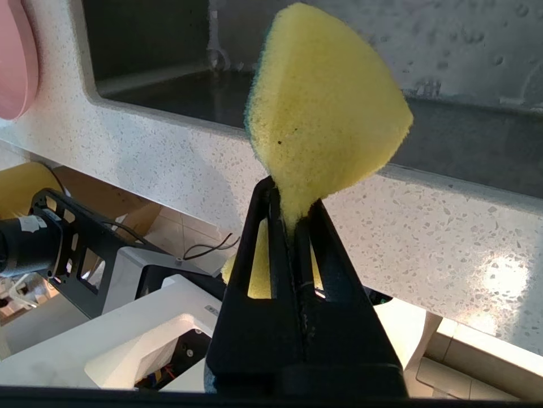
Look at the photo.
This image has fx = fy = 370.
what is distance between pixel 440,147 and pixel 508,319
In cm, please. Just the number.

13.5

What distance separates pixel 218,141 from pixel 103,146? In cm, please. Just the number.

18.1

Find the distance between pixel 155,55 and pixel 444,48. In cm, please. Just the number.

34.5

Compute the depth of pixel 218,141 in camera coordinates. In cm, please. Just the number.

32.7

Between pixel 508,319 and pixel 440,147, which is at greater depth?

pixel 440,147

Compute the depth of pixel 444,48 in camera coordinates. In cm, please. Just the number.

39.3

